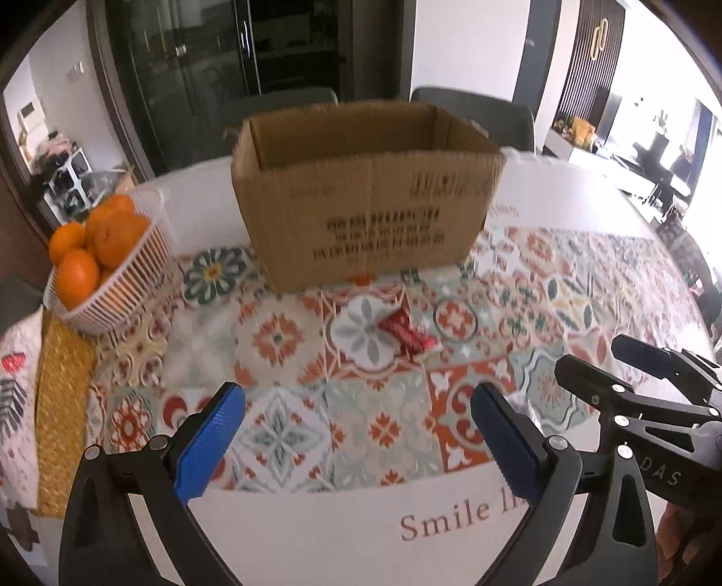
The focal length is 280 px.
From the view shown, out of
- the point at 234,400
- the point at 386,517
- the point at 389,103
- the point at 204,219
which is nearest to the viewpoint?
the point at 234,400

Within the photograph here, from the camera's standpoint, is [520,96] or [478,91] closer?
[478,91]

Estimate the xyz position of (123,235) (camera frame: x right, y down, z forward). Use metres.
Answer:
(-0.268, -0.081, 0.225)

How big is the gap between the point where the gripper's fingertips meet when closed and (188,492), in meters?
0.09

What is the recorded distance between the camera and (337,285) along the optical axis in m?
0.31

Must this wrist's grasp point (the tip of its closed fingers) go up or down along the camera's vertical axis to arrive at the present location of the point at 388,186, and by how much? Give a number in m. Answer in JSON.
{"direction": "up", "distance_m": 0.130}

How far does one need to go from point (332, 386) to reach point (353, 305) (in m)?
0.09

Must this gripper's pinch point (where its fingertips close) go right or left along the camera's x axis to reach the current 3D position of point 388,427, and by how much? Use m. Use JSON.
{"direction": "right", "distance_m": 0.027}

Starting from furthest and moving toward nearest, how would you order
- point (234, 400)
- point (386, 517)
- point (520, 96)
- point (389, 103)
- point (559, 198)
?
point (520, 96), point (559, 198), point (389, 103), point (386, 517), point (234, 400)

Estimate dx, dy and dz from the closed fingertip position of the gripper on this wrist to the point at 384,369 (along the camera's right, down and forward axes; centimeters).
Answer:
(2.5, 2.4, 12.4)

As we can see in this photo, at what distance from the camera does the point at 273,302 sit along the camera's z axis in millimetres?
294

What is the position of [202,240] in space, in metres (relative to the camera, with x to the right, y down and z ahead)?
(-0.227, -0.096, 0.351)

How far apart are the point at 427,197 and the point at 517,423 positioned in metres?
0.20

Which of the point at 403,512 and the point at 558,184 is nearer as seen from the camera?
the point at 403,512

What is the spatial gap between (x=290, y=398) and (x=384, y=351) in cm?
9.9

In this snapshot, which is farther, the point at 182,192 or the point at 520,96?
the point at 520,96

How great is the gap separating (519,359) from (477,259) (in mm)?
137

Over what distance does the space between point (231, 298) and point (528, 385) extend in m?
0.34

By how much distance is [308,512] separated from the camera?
184 millimetres

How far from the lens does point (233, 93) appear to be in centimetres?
98.8

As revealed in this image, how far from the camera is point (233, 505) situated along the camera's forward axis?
7.14 inches

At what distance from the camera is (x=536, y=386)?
0.24 m

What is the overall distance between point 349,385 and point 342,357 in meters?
0.03

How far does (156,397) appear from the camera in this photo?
23.0cm

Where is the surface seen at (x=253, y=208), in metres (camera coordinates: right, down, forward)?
(-0.080, -0.076, 0.195)

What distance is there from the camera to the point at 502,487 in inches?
7.41

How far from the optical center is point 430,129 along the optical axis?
29.7 centimetres
